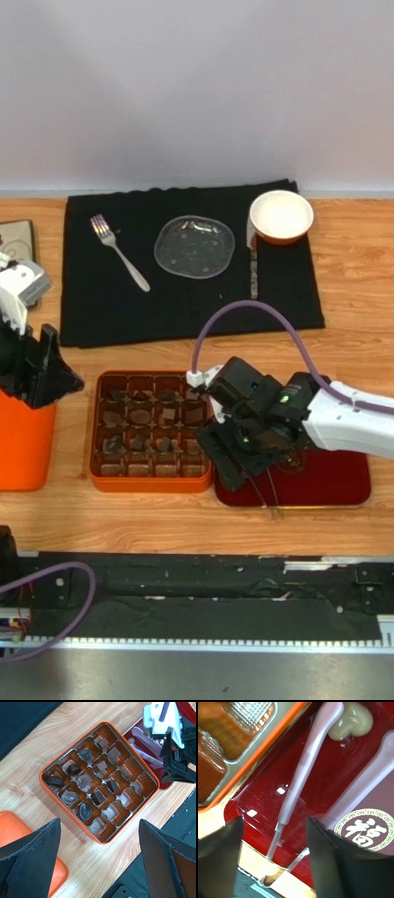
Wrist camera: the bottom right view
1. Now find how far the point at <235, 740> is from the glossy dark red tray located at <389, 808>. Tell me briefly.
Around 13.9 cm.
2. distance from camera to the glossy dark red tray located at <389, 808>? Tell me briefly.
I'd estimate 16.3 cm.
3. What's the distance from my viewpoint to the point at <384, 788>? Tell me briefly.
15.4 cm, roughly.
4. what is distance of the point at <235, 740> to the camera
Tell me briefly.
11.5 cm.
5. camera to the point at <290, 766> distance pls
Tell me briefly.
The camera is 14.7 cm from the point at <290, 766>.
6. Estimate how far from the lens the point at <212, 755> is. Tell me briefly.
That's 14.4 cm.
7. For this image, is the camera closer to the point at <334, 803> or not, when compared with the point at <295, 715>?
No
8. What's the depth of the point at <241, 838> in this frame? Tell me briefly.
Approximately 13.3 cm.
